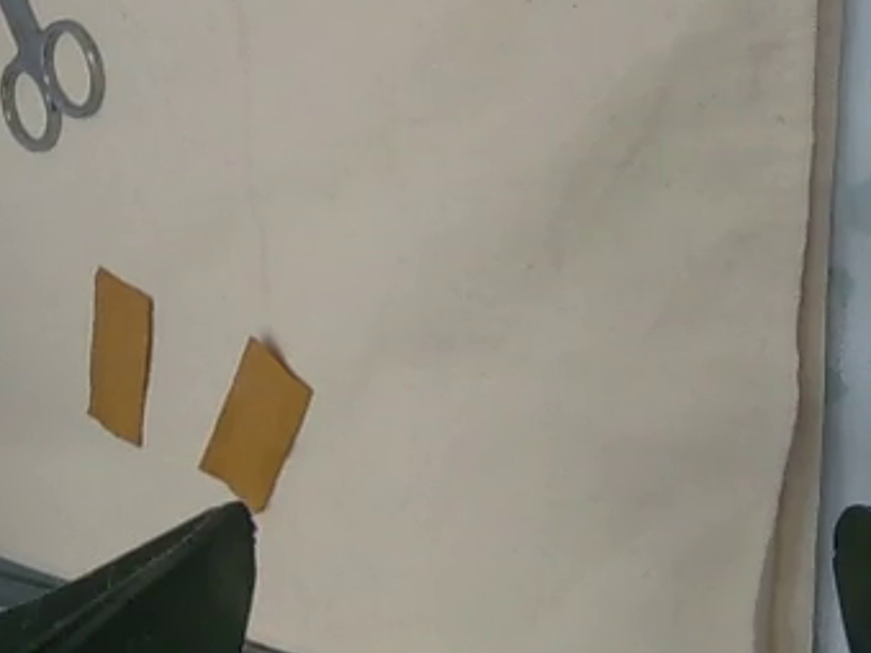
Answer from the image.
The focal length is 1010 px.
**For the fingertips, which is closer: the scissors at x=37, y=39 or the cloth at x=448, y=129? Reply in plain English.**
Of the scissors at x=37, y=39 and the cloth at x=448, y=129, the one closer to the gripper's fingertips is the cloth.

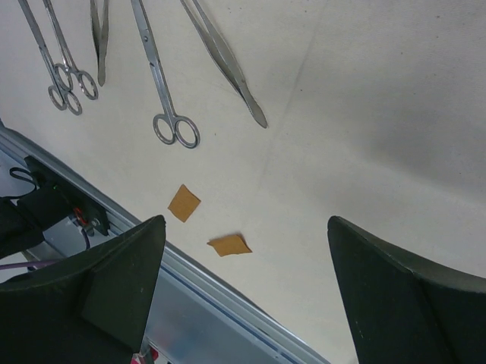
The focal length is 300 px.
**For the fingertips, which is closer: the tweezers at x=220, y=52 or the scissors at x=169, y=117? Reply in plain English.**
Of the tweezers at x=220, y=52 and the scissors at x=169, y=117, the one closer to the gripper's fingertips is the tweezers.

